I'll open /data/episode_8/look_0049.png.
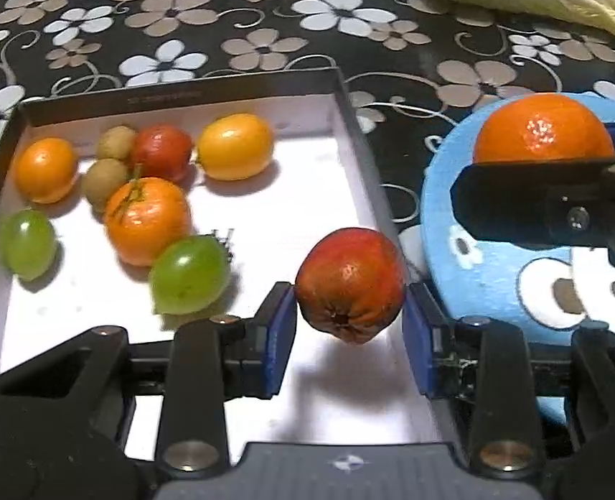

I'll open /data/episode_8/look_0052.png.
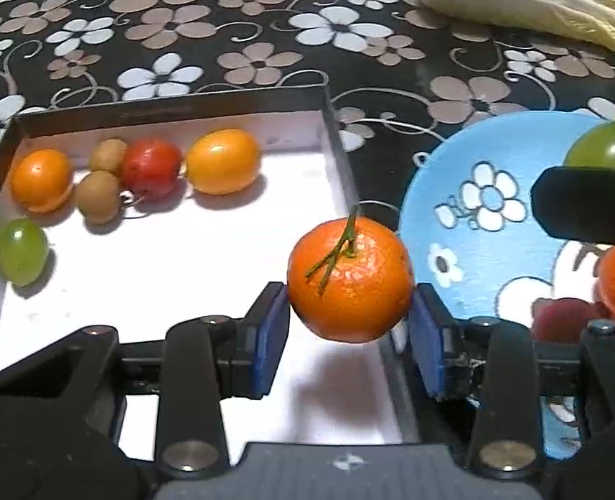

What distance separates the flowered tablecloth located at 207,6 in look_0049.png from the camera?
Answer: Its depth is about 0.382 m.
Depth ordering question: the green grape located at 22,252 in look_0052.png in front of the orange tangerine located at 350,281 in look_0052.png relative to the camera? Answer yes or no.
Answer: no
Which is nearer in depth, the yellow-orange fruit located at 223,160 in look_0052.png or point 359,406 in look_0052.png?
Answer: Point 359,406 in look_0052.png is closer to the camera.
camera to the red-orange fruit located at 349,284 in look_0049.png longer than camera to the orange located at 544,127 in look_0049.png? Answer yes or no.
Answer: yes
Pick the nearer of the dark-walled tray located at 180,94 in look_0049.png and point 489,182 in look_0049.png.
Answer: Point 489,182 in look_0049.png is closer.
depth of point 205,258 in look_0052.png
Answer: 0.249 m from the camera.
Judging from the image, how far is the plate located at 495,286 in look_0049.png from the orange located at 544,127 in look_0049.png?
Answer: 0.119 m
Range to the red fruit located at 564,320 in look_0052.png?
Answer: Maybe 0.192 m.
